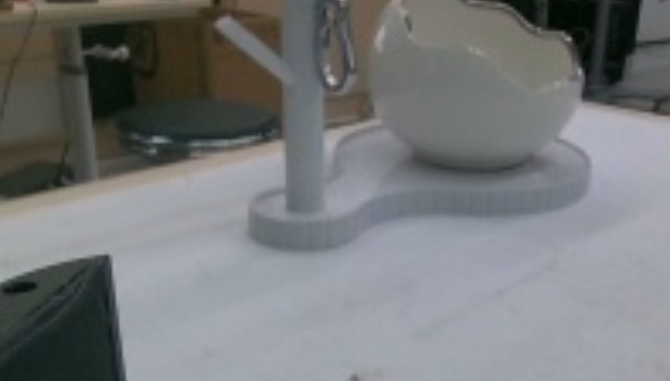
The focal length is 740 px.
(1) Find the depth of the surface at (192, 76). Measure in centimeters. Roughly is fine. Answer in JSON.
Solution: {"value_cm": 223}
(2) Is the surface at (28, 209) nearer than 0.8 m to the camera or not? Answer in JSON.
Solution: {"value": true}
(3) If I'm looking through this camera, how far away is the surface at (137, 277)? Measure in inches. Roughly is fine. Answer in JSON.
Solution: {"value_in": 13}
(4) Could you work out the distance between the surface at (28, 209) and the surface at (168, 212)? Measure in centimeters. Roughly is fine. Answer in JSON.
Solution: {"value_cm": 7}
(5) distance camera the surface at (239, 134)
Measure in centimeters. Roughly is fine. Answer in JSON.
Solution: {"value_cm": 134}
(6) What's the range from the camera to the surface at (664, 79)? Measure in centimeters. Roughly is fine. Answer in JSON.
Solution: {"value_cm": 409}
